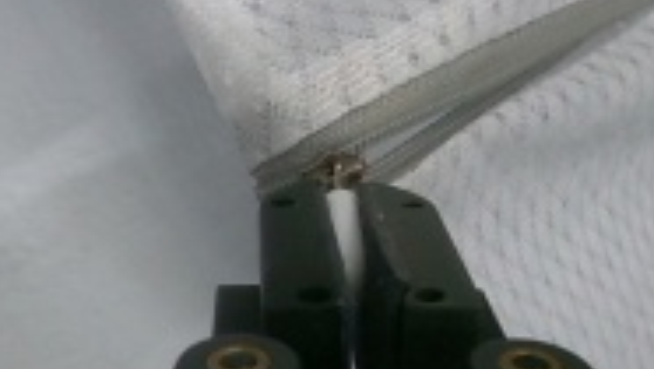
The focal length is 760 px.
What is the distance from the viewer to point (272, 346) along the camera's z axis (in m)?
0.08

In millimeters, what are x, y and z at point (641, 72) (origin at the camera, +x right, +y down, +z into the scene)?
(87, -31, 220)

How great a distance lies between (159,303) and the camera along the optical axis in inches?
5.21

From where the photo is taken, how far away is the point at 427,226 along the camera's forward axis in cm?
10.1

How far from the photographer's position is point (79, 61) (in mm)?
145

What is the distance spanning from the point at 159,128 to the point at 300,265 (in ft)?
0.21

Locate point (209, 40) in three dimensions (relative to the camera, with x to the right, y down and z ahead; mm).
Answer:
(-22, -26, 141)

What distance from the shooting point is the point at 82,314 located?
125 millimetres

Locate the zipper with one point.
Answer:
[599, 12]

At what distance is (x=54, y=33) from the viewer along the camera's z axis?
0.477 ft

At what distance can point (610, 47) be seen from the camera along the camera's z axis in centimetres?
21.7

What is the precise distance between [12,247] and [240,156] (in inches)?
1.91

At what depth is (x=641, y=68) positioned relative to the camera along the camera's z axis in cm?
22.0

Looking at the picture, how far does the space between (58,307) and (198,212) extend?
3.3 cm
